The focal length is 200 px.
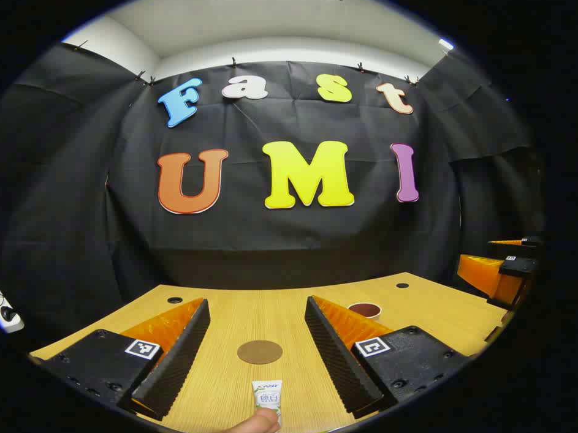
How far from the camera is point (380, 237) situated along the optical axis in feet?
2.425

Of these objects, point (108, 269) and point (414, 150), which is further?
point (414, 150)

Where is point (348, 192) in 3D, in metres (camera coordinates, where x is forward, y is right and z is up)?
(0.736, 0.233, 0.105)

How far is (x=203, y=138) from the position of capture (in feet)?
2.175

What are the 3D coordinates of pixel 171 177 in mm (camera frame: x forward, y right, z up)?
(629, -436, 171)

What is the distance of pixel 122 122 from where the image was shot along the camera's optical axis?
57.2 cm

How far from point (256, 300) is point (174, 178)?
576mm

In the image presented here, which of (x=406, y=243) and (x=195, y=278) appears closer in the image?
(x=195, y=278)

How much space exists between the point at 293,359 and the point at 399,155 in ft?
3.015

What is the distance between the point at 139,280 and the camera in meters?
0.572

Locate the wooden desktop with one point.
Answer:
(421, 314)

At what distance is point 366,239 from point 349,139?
18.68 inches

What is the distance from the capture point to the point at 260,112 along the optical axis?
0.707 m

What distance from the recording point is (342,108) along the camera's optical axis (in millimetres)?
768

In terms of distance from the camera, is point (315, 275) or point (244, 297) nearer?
point (244, 297)

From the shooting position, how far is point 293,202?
69.9cm

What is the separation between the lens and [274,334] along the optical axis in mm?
375

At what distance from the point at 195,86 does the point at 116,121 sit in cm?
42.9
